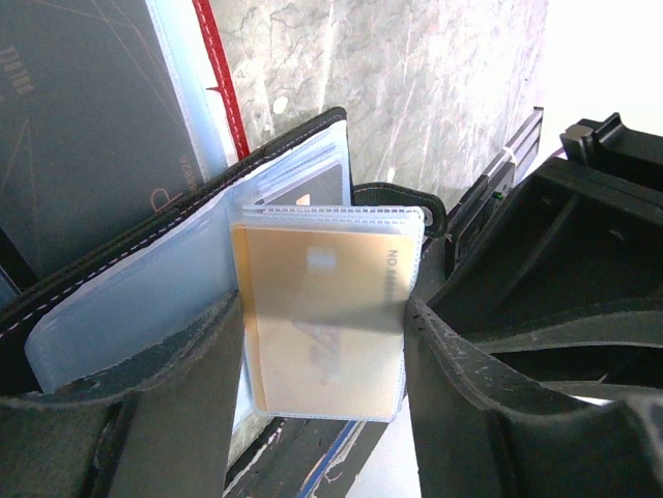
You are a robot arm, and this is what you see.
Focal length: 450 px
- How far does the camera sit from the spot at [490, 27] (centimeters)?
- About 35.2 centimeters.
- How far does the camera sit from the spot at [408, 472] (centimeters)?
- About 43.1 centimeters.
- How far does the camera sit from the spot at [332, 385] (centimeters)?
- About 16.5 centimeters.
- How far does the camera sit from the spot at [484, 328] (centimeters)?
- About 14.7 centimeters.
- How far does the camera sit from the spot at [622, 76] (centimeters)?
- About 56.3 centimeters.
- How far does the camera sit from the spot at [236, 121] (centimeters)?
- About 14.2 centimeters.
